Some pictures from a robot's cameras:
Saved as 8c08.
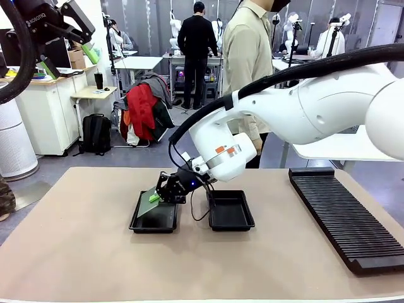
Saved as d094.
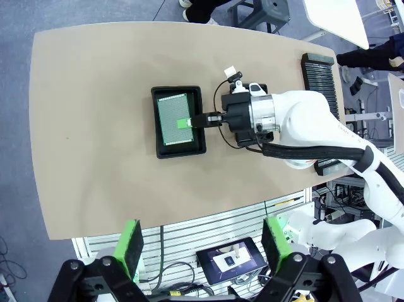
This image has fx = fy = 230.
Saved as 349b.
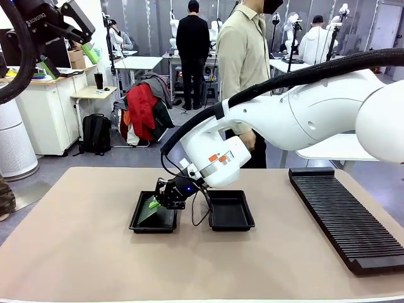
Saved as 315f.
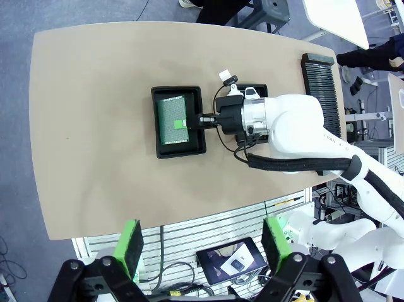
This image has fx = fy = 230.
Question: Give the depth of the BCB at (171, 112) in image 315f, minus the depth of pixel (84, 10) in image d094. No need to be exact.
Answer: -25 in.

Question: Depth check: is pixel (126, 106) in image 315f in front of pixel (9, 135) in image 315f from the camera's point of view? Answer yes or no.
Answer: Yes.

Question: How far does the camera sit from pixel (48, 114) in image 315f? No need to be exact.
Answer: ~20 in.

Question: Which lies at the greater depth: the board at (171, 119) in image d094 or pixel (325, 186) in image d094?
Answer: Pixel (325, 186) in image d094.

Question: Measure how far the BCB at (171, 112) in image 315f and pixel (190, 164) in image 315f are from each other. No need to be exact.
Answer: ~6 in.

